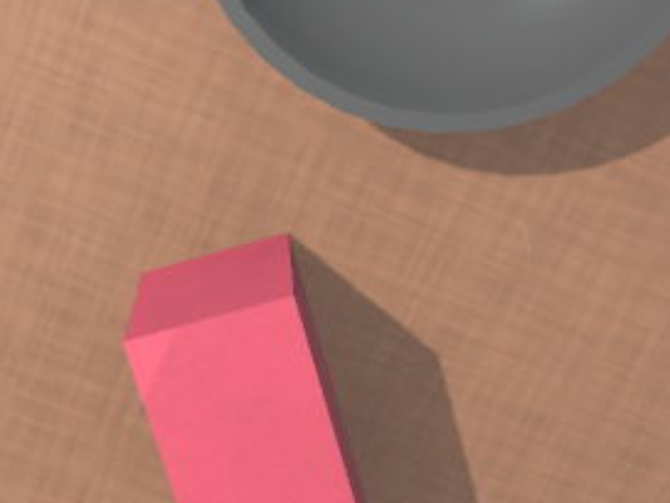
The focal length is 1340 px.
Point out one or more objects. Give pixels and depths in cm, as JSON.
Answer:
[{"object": "block", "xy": [257, 447], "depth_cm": 21.0}]

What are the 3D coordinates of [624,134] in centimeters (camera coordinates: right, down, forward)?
(5.0, -2.0, 23.8)

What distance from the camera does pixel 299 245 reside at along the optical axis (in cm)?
24.0

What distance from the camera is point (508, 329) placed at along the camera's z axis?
247 millimetres

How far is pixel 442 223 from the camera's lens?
0.240 m

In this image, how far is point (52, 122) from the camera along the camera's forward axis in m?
0.231

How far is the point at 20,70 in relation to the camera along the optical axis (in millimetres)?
228

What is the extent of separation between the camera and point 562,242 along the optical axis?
0.243m

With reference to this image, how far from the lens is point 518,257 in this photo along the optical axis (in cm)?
24.3

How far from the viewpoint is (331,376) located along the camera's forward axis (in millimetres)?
247
